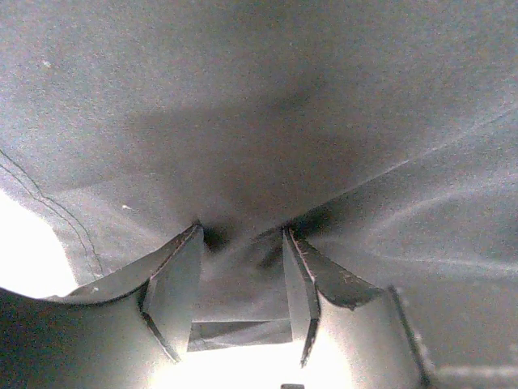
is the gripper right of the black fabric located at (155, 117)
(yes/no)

yes

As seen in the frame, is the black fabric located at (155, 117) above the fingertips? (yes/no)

Yes.

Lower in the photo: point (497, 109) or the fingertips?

In the photo, the fingertips appear lower than point (497, 109).

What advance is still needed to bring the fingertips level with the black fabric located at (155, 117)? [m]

0.010 meters more.

